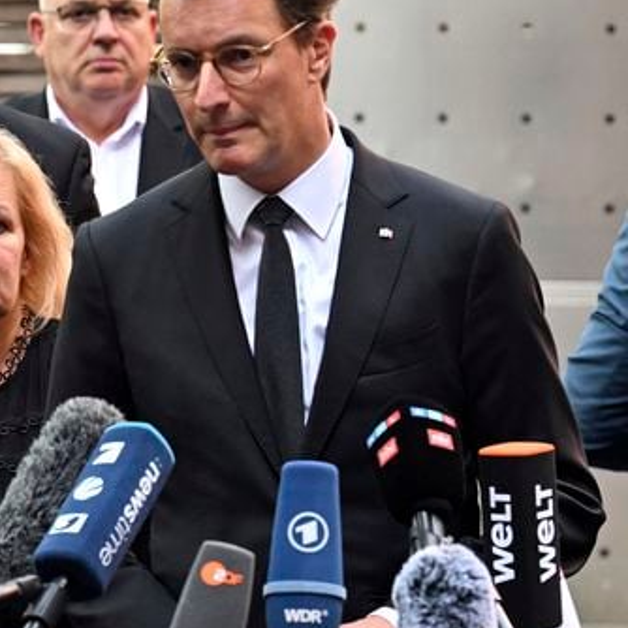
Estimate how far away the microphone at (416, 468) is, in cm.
609.1
